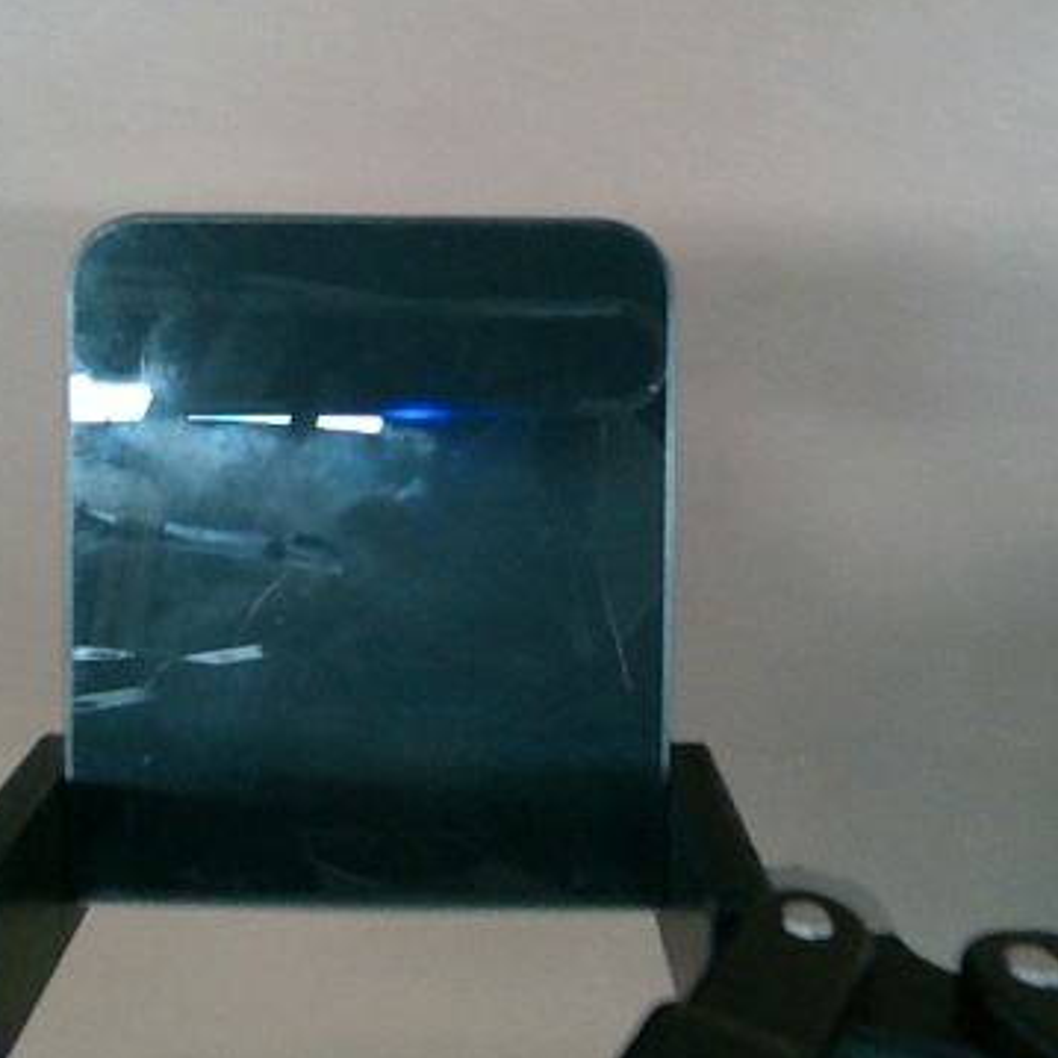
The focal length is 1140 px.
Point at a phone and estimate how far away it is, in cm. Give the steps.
Pixel: (375, 452)
Endpoints: (365, 900), (371, 219)
Apparent span = √((371 - 365)² + (900 - 219)²) = 681 px
Real span ≈ 8.5 cm
Distance = focal length · real span / apparent span = 1140 · 8.5 / 681 = 14.2 cm
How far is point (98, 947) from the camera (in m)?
0.235
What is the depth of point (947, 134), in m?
0.207
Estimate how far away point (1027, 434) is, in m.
0.219
